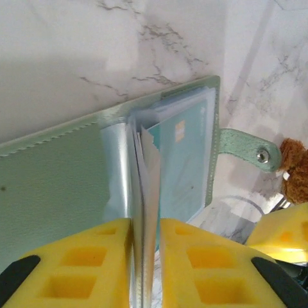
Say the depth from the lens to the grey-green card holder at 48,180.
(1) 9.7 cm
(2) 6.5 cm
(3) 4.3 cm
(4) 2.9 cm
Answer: 1
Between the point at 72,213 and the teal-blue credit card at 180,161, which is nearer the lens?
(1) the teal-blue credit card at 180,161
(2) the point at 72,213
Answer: 2
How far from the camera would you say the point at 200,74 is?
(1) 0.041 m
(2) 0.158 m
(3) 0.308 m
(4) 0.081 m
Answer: 2
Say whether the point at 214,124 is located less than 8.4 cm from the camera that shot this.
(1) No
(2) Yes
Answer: 1
